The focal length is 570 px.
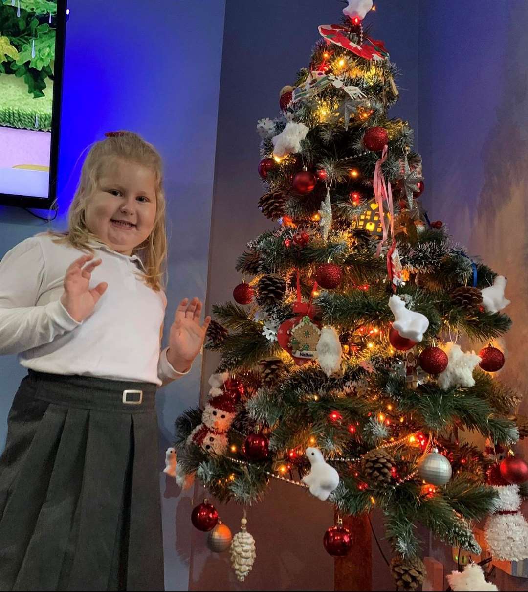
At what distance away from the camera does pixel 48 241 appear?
1.27 meters

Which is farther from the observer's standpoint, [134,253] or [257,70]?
[257,70]

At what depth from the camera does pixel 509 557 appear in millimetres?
1117

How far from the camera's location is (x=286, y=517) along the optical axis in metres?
1.73

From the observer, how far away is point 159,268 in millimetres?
1438

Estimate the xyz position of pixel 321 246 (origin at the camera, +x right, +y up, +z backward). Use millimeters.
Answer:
(122, 103, -1198)

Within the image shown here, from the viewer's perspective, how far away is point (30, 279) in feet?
3.97

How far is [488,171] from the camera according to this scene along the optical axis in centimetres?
158

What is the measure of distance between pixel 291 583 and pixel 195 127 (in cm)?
139

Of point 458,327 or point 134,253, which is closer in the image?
point 458,327

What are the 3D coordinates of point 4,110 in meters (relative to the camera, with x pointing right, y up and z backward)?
(-0.70, 0.50, -1.54)

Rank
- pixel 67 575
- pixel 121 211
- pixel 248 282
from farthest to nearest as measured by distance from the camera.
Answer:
pixel 248 282 > pixel 121 211 > pixel 67 575

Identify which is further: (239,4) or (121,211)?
(239,4)

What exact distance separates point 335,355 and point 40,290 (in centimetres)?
64

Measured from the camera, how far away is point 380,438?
3.50ft

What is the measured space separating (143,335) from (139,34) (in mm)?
1016

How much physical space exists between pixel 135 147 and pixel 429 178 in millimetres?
1086

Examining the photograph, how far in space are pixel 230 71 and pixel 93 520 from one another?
1.51m

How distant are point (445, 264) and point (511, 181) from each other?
1.34ft

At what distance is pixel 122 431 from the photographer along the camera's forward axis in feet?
3.84

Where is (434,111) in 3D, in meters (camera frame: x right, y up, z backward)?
(0.59, 0.64, -1.97)

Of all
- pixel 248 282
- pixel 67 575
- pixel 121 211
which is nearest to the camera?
pixel 67 575

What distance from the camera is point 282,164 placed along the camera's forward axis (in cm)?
135
